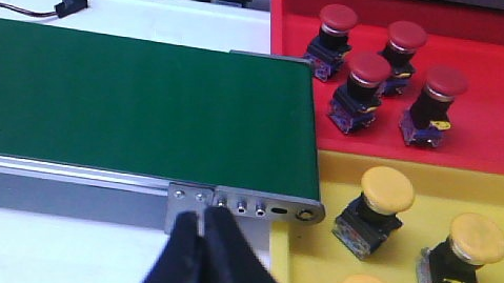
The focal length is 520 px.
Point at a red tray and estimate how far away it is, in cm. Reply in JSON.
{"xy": [490, 44], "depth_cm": 63.3}
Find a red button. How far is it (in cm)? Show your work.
Pixel: (336, 16)
Edges: (320, 17), (357, 17)
Size in the image = 357 - 320 = 37 px
Physical size ≈ 3.7 cm
Depth = focal length × physical size / size in the image = 520 × 3.7 / 37 = 52.0 cm
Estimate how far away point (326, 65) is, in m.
0.544
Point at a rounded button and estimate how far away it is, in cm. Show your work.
Pixel: (477, 237)
Edges: (478, 214), (478, 264)
Size in the image = 264 - 214 = 50 px
Physical size ≈ 3.6 cm
Depth = focal length × physical size / size in the image = 520 × 3.6 / 50 = 37.4 cm
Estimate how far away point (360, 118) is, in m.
0.494
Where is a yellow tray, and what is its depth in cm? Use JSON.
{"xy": [310, 260], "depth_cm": 41.6}
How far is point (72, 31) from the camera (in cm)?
47.1
